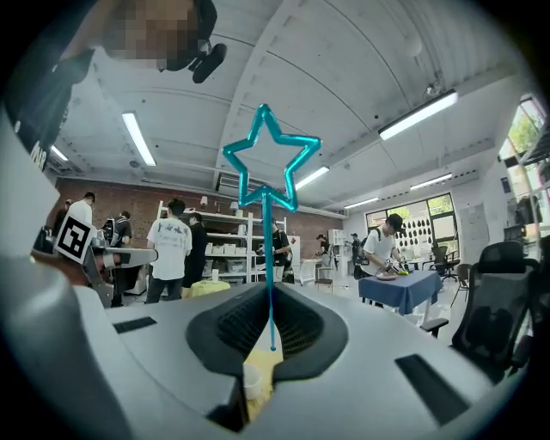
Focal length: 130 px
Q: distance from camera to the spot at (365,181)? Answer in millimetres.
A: 3243
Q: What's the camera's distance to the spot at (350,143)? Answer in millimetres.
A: 1964
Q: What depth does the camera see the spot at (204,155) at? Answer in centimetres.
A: 236.2
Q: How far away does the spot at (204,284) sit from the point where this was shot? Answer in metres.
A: 1.509
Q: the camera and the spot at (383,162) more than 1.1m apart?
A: Yes.
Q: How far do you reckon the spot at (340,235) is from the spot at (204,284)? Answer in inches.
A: 222.3
